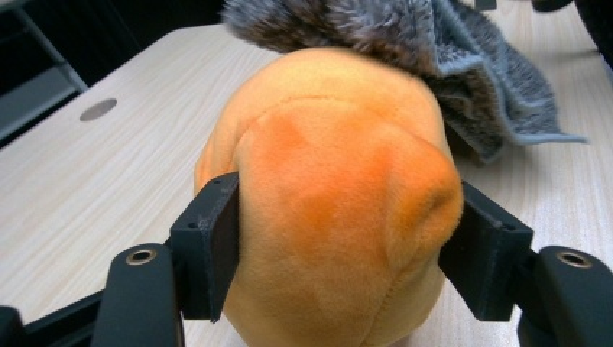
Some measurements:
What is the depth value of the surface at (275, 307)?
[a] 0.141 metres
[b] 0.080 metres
[b]
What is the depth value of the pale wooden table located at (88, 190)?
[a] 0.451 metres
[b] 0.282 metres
[b]
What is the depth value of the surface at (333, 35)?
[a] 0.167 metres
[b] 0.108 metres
[b]
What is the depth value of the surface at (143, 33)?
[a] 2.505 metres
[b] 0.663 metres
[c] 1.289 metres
[c]
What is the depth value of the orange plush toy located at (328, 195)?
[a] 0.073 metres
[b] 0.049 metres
[a]
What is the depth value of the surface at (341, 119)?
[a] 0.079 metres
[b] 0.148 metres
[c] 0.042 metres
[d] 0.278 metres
[a]
